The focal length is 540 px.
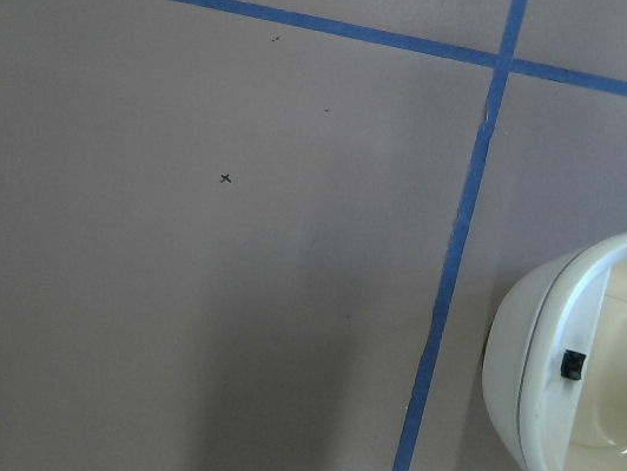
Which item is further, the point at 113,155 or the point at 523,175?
the point at 113,155

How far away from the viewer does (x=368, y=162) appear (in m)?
0.37

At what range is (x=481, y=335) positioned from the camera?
34.9 centimetres

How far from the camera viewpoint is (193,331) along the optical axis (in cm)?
37.3

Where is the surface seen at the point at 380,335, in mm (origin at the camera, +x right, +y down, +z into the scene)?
(44, 66, 356)

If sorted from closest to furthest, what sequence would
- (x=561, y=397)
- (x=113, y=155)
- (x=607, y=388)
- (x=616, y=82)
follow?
1. (x=561, y=397)
2. (x=607, y=388)
3. (x=616, y=82)
4. (x=113, y=155)

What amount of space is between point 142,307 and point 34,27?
226mm

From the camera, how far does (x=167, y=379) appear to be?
1.217ft

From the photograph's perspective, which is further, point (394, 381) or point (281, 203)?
point (281, 203)

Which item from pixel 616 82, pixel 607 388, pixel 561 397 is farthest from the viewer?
pixel 616 82

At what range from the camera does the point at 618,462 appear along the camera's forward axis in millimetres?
319

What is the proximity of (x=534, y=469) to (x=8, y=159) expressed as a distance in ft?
1.29

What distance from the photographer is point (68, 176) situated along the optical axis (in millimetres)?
398

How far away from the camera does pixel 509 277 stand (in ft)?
1.15

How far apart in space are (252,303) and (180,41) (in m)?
0.20

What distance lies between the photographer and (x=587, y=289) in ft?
0.73

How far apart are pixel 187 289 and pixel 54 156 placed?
0.14m

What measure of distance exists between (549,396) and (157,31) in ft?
1.16

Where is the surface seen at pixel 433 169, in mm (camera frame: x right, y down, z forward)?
(81, -44, 365)

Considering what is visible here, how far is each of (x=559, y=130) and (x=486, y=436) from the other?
0.673 ft

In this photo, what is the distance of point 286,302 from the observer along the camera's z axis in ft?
1.20

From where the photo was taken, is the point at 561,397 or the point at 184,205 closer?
the point at 561,397

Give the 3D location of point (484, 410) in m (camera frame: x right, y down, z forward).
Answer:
(0.110, 0.112, 0.343)
